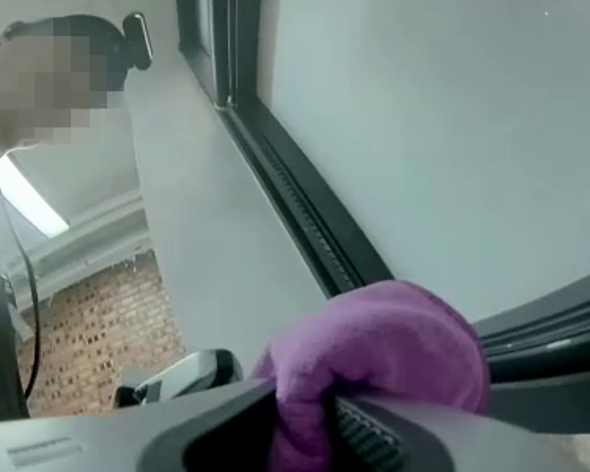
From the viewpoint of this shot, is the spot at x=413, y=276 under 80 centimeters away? yes
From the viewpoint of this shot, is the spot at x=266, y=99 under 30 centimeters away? no
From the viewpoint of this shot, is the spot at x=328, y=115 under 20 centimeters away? no
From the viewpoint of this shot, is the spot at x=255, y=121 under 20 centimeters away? no
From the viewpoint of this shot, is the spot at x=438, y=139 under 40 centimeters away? yes
